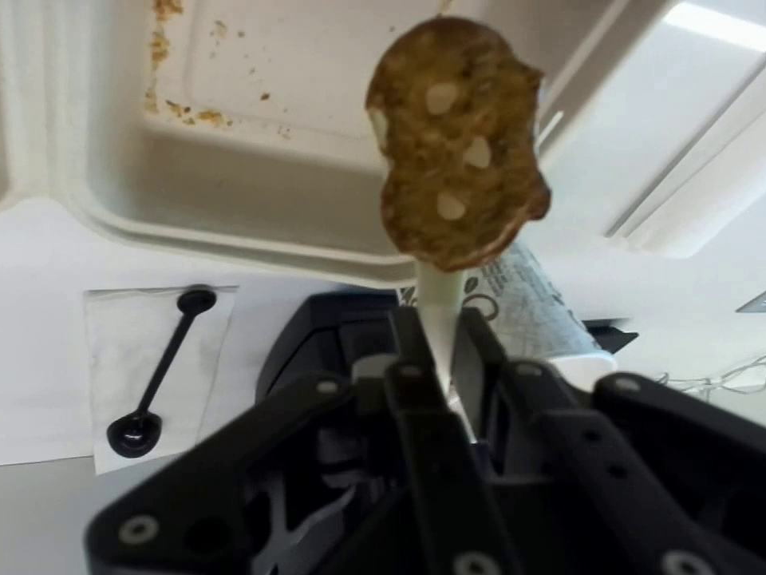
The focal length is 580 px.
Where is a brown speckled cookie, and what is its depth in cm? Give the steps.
Pixel: (452, 101)
Edges: (380, 148), (533, 139)
Apparent size = sqrt((533 - 380)^2 + (148 - 139)^2) = 153 px
Physical size ≈ 3.5 cm
Distance from the camera = focal length * physical size / apparent size = 580 * 3.5 / 153 = 13.3 cm
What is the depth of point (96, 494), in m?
0.467
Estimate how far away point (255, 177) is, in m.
0.242
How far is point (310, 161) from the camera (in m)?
0.252
